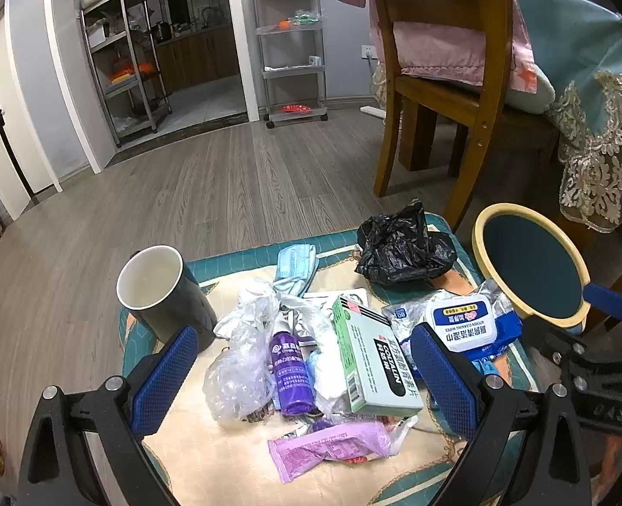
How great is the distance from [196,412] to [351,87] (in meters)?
1.771

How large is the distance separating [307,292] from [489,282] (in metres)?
0.238

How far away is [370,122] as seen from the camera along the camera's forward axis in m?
1.332

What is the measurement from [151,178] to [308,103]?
37.90 inches

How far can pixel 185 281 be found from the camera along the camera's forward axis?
23.7 cm

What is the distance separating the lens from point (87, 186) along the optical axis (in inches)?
46.77

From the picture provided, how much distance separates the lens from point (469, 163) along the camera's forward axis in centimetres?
45.5

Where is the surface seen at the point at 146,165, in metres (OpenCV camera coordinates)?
(-0.904, -0.488, 1.213)

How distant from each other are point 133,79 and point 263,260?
196.0 centimetres

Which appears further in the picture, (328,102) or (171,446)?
(328,102)

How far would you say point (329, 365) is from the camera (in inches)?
8.76

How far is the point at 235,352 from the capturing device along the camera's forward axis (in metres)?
0.246

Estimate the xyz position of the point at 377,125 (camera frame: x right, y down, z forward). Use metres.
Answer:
(0.369, -0.698, 1.307)

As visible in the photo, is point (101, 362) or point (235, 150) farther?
point (235, 150)

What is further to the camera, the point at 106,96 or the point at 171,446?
the point at 106,96

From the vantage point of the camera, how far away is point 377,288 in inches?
13.33

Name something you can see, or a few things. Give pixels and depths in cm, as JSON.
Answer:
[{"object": "mat", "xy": [230, 460], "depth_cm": 20.0}]

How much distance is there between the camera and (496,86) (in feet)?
1.004
